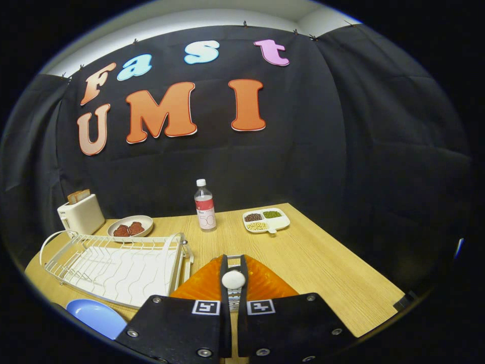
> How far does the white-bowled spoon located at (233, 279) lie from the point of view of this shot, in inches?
3.4 in
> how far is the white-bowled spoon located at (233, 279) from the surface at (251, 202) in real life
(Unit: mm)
699 mm
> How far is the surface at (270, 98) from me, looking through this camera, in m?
0.682 m
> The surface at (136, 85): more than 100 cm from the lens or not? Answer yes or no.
no
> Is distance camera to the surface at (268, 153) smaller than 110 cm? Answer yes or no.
yes
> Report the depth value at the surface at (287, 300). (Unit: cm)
6.1 cm
